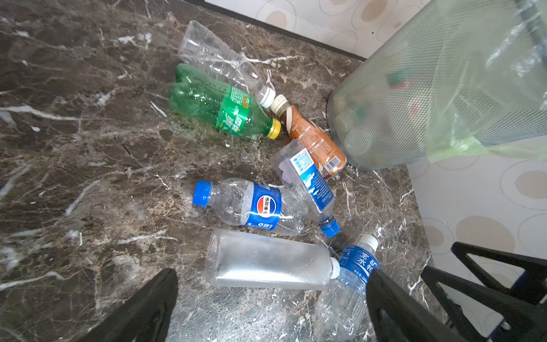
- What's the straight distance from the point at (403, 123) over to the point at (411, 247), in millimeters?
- About 341 millimeters apart.
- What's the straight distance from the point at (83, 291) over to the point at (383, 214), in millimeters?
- About 534 millimeters apart.
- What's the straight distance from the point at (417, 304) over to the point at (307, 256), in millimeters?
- About 207 millimeters apart.
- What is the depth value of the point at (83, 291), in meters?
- It's roughly 0.194 meters from the lens.
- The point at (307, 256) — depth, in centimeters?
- About 26.6 centimeters.
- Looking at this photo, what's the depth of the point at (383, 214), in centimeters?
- 46.2 centimeters.
